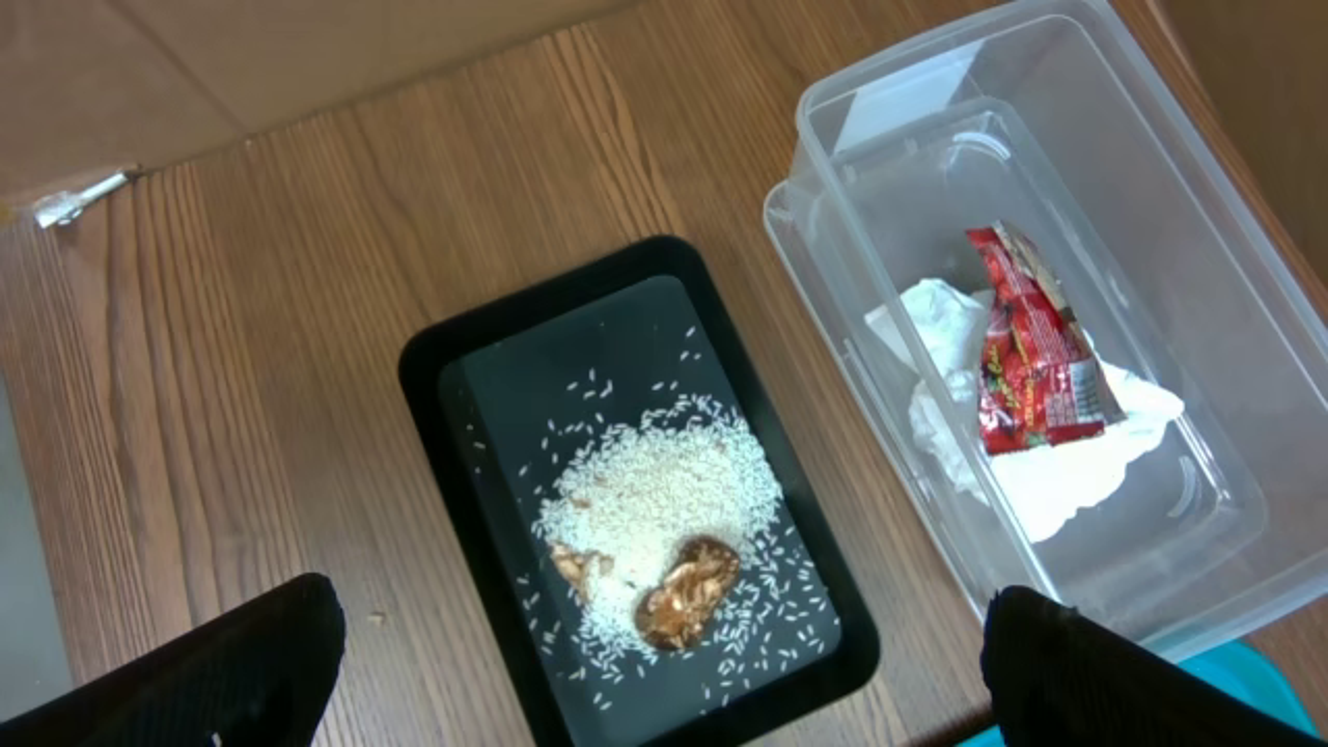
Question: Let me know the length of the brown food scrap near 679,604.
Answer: 0.07 meters.

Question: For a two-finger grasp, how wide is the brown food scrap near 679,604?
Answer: 0.03 meters.

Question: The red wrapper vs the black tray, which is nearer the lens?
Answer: The red wrapper.

